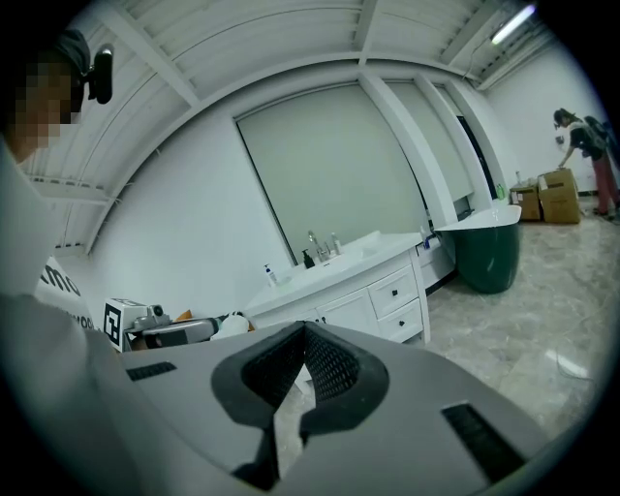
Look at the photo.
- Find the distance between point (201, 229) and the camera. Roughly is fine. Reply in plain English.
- Estimated at 1.14 m.
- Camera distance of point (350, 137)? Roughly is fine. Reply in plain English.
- Somewhere near 1.23 m.
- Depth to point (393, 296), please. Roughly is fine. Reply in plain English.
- 0.72 m, roughly.
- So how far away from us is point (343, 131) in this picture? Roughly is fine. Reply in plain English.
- About 1.22 m from the camera.
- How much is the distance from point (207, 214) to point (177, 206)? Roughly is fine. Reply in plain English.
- Approximately 0.41 m.
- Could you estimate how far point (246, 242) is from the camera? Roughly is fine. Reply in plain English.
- About 1.15 m from the camera.
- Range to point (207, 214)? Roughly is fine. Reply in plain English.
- Somewhere near 1.13 m.
